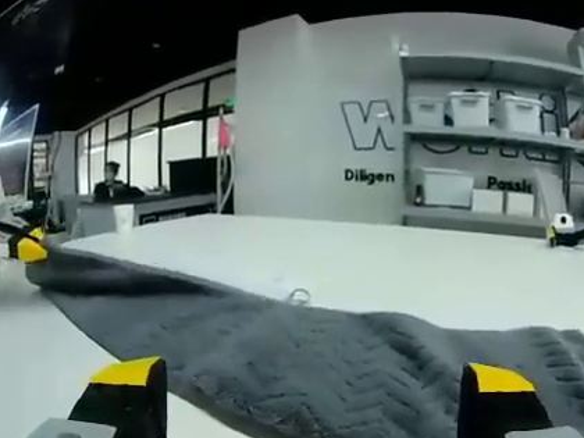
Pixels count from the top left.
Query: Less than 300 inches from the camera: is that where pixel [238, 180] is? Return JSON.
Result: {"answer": true}
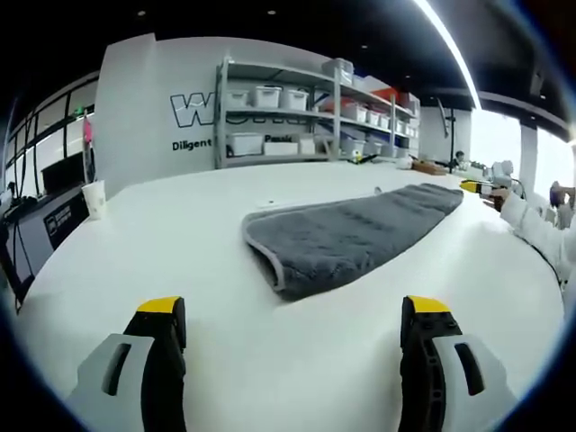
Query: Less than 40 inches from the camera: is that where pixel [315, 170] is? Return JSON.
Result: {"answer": true}
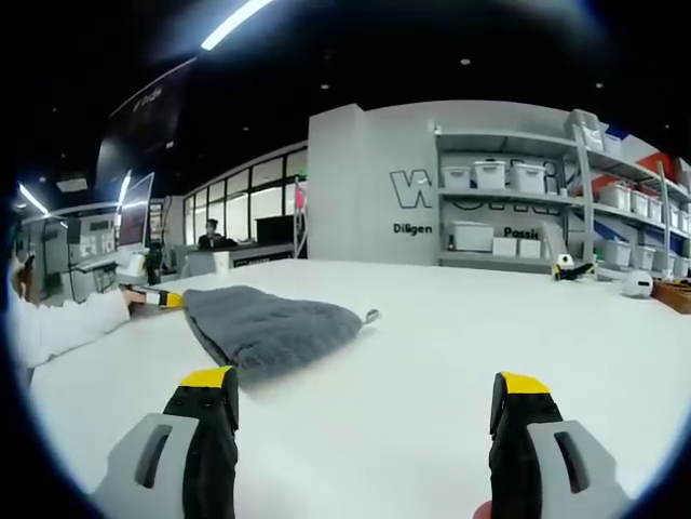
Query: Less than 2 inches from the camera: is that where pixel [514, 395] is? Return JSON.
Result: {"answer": false}
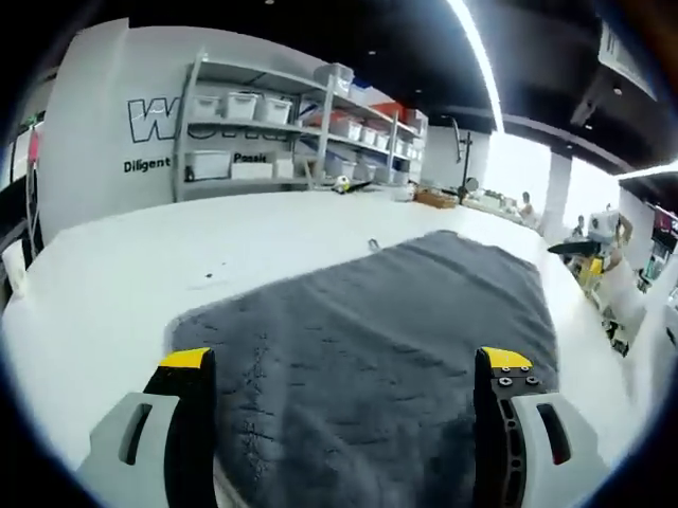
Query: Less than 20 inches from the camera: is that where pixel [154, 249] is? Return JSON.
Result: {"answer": true}
